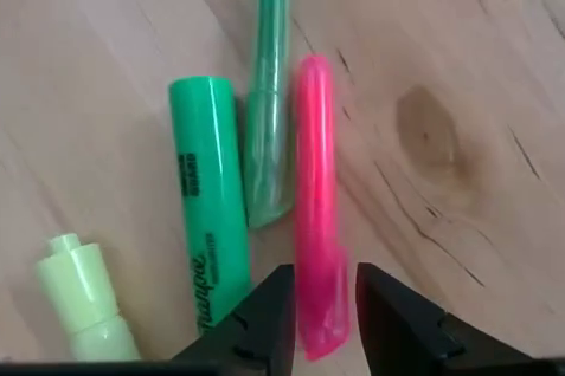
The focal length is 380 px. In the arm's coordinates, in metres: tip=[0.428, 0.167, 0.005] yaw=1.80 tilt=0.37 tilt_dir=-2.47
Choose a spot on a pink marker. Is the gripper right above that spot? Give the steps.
Pink marker: at (321, 258)
Spot straight below the gripper: (330, 277)
Error right in the picture ~ -0.002 m
Error up in the picture ~ 0.007 m
Picture right, in the arm's axes = (cos(yaw), sin(yaw)) = (cos(1.80), sin(1.80)) = (-0.227, 0.974)
Picture up, in the arm's axes = (-sin(yaw), cos(yaw)) = (-0.974, -0.227)
Move = error right * picture right + error up * picture up = -0.002 * (-0.227, 0.974) + 0.007 * (-0.974, -0.227) = (-0.006, -0.004) m
New position = tip + move = (0.428, 0.167) + (-0.006, -0.004) = (0.422, 0.163) m
Length of the move = sqrt((-0.006)**2 + (-0.004)**2) = 0.007 m
Lined up (within 0.02 m)? 0.007 < 0.02, so yes
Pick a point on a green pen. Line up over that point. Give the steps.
Green pen: at (268, 163)
Spot straight below the gripper: (330, 277)
Error right in the picture ~ -0.017 m
Error up in the picture ~ 0.033 m
Picture right, in the arm's axes = (cos(yaw), sin(yaw)) = (cos(1.80), sin(1.80)) = (-0.227, 0.974)
Picture up, in the arm's axes = (-sin(yaw), cos(yaw)) = (-0.974, -0.227)
Move = error right * picture right + error up * picture up = -0.017 * (-0.227, 0.974) + 0.033 * (-0.974, -0.227) = (-0.028, -0.024) m
New position = tip + move = (0.428, 0.167) + (-0.028, -0.024) = (0.400, 0.143) m
Length of the move = sqrt((-0.028)**2 + (-0.024)**2) = 0.037 m
Already lined up (within 0.02 m)? 0.037 >= 0.02, so no
